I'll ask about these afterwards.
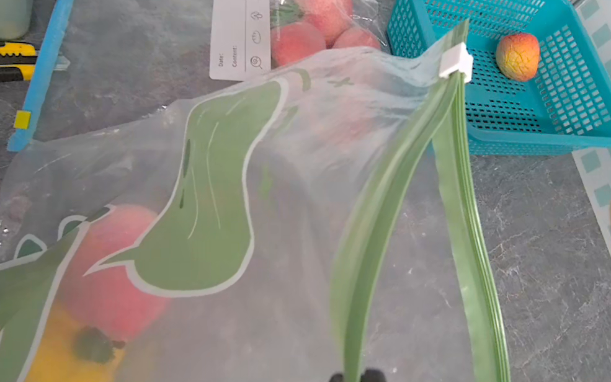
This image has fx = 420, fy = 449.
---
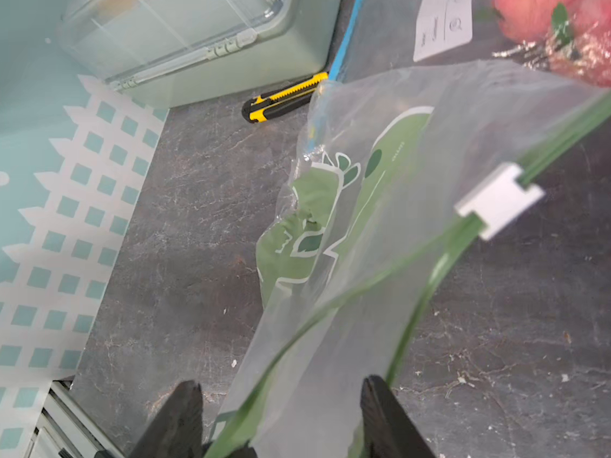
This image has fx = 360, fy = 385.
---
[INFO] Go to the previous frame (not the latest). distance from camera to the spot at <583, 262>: 56.2 cm
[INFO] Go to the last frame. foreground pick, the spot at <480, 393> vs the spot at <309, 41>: the spot at <480, 393>
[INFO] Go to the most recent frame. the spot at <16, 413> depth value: 58.9 cm
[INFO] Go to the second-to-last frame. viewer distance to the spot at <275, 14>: 41.4 cm
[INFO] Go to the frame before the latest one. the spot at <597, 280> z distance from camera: 56.0 cm
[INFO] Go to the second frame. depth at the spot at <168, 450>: 7.2 cm
